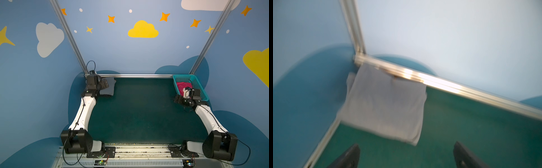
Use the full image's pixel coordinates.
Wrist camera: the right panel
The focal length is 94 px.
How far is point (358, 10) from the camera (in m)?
0.314
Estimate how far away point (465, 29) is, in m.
0.288
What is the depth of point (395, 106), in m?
0.319
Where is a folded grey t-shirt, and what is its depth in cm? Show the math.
Position in the image: (386, 104)
Endpoints: (347, 91), (423, 116)
Size in the image = sqrt((423 - 347)**2 + (116 - 91)**2) = 80 px
Real size ~ 25.9 cm
Distance from the camera = focal length * real size / size in the image = 94 * 25.9 / 80 = 30.4 cm
